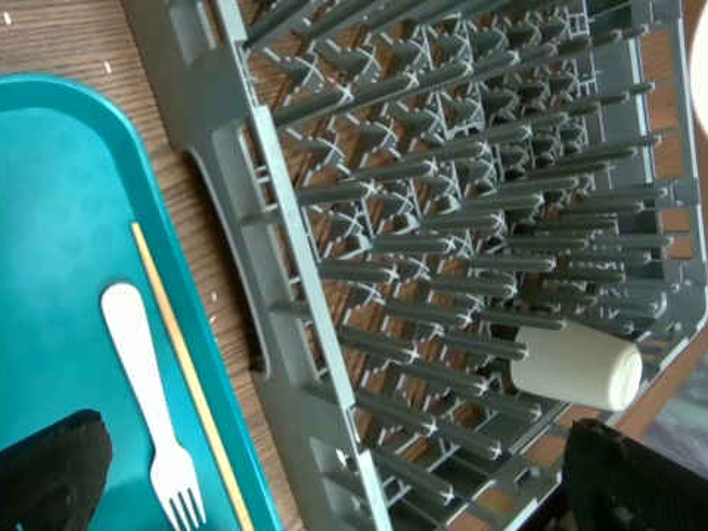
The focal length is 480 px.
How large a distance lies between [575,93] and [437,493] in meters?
0.40

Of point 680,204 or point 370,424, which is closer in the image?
point 370,424

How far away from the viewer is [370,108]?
1.217 ft

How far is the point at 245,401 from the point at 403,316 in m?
0.13

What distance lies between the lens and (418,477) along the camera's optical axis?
33.5 centimetres

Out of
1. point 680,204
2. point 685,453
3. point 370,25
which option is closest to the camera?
point 370,25

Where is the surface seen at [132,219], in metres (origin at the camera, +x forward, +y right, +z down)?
(0.277, -0.131, -0.027)

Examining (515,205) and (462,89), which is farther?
(462,89)

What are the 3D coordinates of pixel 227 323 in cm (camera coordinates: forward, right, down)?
(32.0, -8.5, 3.9)

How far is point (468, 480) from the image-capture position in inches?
15.62

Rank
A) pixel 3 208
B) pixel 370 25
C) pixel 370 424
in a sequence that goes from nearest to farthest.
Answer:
1. pixel 3 208
2. pixel 370 25
3. pixel 370 424

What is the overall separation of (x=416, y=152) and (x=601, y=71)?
11.17 inches

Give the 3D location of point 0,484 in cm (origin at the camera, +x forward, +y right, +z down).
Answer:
(6.4, -4.9, 3.0)

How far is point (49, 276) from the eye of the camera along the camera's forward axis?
0.830 feet

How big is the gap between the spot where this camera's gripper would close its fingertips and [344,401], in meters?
0.16

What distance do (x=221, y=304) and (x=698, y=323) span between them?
1.615 ft

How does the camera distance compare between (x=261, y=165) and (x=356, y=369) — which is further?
(x=356, y=369)

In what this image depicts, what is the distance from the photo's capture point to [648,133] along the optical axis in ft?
1.67

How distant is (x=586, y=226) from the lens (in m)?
0.46

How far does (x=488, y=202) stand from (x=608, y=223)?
14.0 cm

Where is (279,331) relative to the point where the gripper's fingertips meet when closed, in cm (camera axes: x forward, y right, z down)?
(18.5, -4.0, 0.4)

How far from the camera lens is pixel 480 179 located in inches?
16.66

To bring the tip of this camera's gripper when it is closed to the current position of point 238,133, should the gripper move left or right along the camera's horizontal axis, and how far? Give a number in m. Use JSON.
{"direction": "left", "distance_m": 0.056}

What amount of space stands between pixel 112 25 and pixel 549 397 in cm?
43.3

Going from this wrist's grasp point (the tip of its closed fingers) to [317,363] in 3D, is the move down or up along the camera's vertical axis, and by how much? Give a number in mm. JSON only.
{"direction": "down", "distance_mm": 25}

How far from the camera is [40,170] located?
0.25 metres

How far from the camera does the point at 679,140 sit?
19.50 inches
